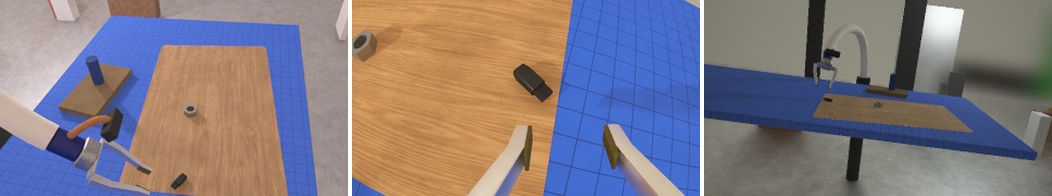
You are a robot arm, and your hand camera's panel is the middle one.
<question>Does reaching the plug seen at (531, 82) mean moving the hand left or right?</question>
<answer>left</answer>
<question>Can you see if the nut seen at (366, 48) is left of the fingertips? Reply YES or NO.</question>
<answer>YES</answer>
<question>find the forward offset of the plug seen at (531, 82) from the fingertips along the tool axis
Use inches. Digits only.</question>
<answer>2.4</answer>
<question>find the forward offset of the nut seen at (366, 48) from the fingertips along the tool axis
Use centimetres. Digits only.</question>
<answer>6.5</answer>
